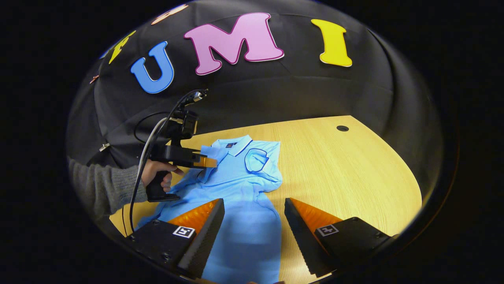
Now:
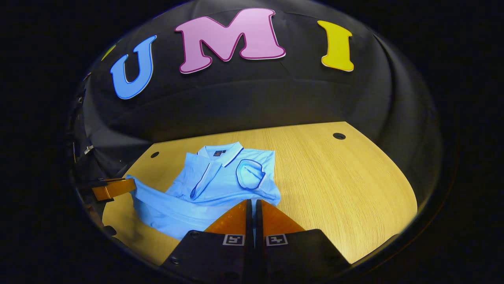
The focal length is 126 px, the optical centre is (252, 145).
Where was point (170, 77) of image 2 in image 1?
[187, 78]
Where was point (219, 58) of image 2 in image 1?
[227, 61]
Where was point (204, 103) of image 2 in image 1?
[216, 102]
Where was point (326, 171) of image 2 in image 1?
[324, 158]
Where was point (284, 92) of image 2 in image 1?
[287, 89]
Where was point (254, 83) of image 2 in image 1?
[260, 82]
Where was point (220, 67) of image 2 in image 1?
[228, 68]
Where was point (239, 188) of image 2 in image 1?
[247, 172]
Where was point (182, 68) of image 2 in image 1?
[198, 70]
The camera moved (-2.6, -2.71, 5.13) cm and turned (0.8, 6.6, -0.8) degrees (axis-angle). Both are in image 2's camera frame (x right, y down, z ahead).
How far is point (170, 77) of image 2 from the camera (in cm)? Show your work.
In image 1: (187, 78)
Lens distortion: too large to triangulate
Depth by eye: about 32.6 cm
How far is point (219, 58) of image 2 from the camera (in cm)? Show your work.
In image 1: (227, 61)
Lens distortion: too large to triangulate
Depth by eye: about 30.7 cm
